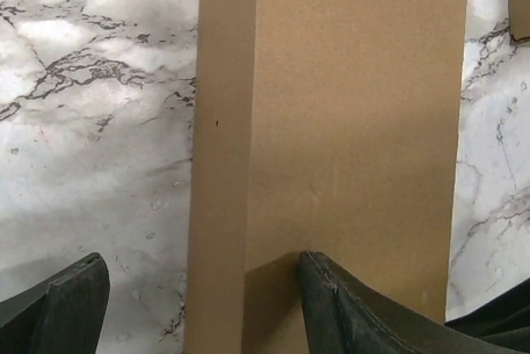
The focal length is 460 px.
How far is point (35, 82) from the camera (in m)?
0.158
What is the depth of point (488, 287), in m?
0.274
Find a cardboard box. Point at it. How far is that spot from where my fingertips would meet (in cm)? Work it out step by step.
Where the fingertips would meet: at (202, 262), depth ≈ 14.9 cm
Cardboard box: at (332, 20), depth ≈ 15.0 cm
Forward = object depth - fingertip depth = 15.0 - 14.9 = 0.1 cm
Right of the fingertips ≈ 4.3 cm
Down from the fingertips ≈ -8.0 cm
Straight-line distance = sqrt(forward^2 + right^2 + down^2) = sqrt(0.1^2 + 4.3^2 + (-8.0)^2) = 9.1 cm
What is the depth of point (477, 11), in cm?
25.0
